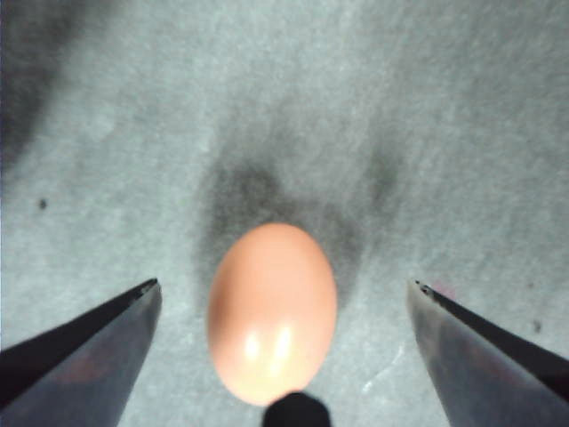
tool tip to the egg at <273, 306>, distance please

13mm

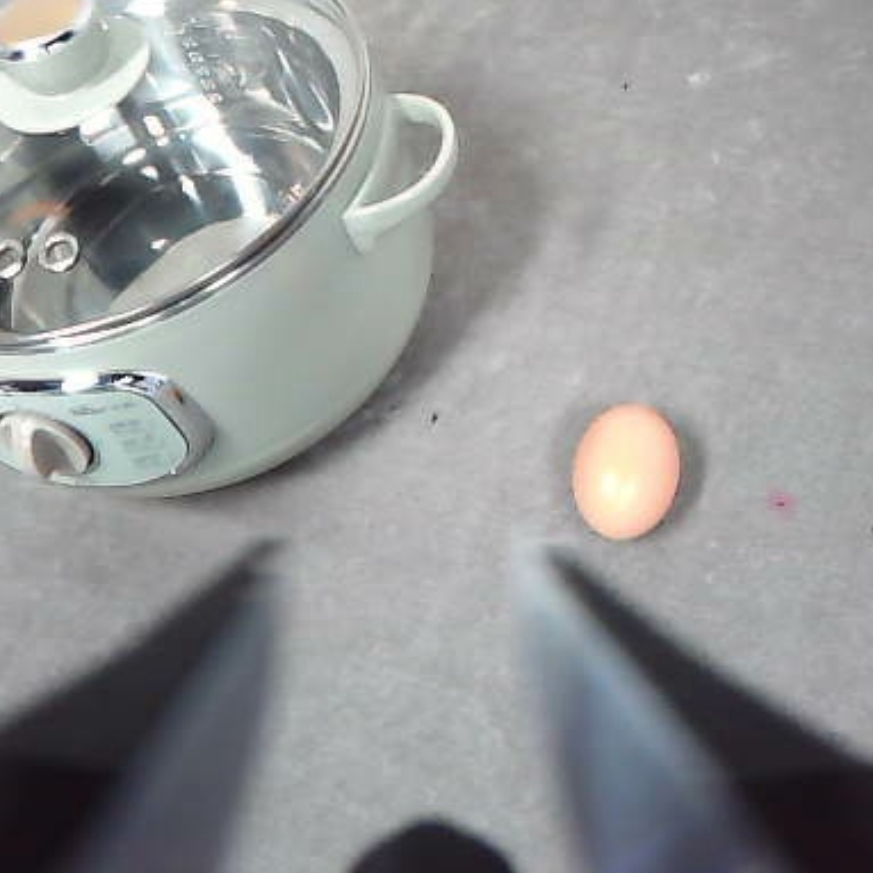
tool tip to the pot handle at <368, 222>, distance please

288mm

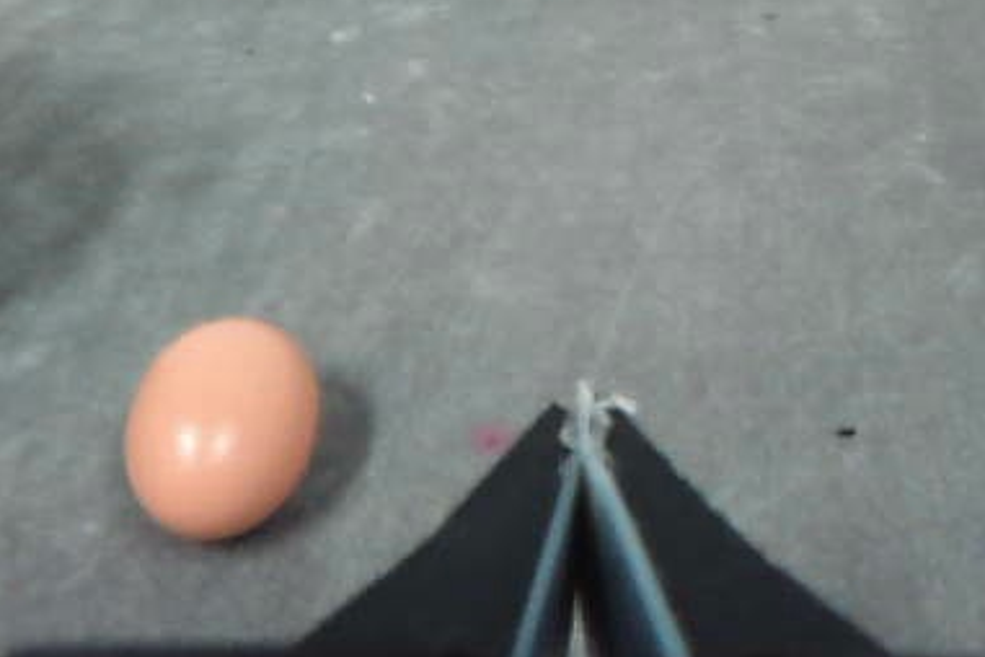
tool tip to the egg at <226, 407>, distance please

158mm

